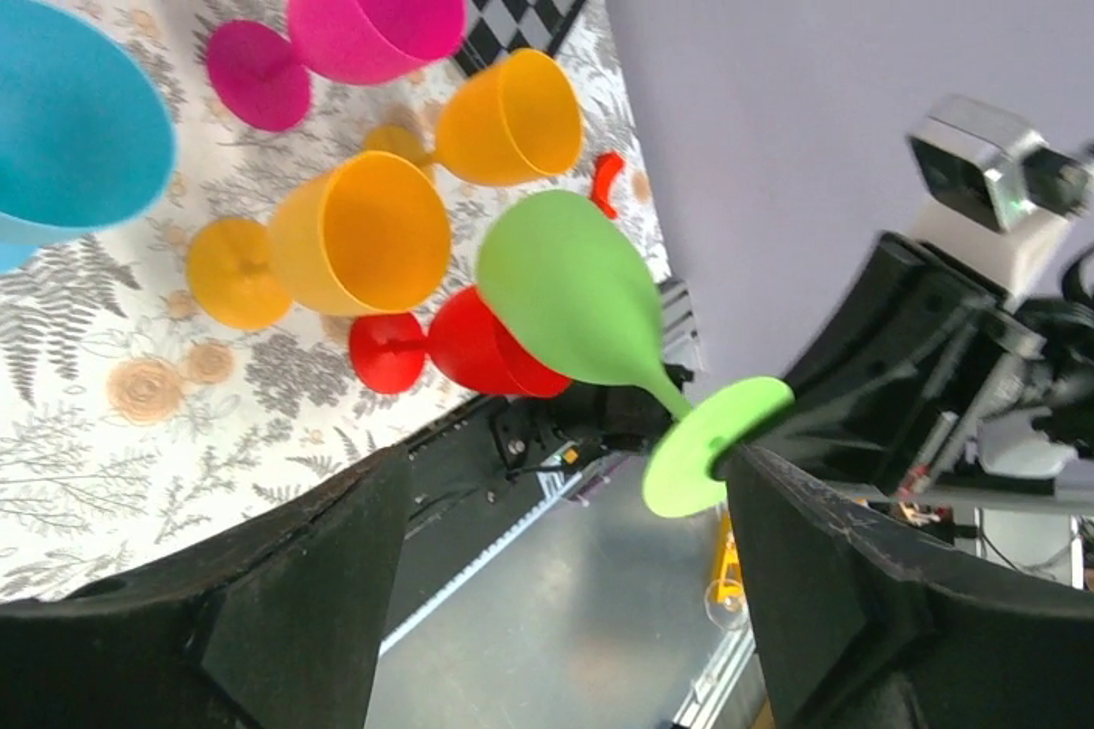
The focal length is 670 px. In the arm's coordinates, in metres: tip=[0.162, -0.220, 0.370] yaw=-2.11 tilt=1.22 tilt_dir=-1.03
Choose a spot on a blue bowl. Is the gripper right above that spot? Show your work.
Blue bowl: pixel (47, 127)
Where the gripper would land: (70, 448)
Gap right in the image ≈ -0.044 m
Gap up in the image ≈ 0.139 m
Image right, in the arm's axes = (cos(yaw), sin(yaw)) = (cos(-2.11), sin(-2.11)) = (-0.513, -0.858)
Image up, in the arm's axes = (-sin(yaw), cos(yaw)) = (0.858, -0.513)
Move = gap right × image right + gap up × image up = -0.044 × (-0.513, -0.858) + 0.139 × (0.858, -0.513) = (0.142, -0.034) m
New position = tip + move = (0.162, -0.220) + (0.142, -0.034) = (0.304, -0.254) m
Distance to move = √(0.142² + (-0.034)²) = 0.146 m
Lined up (within 0.02 m)? 0.146 ≥ 0.02, so no
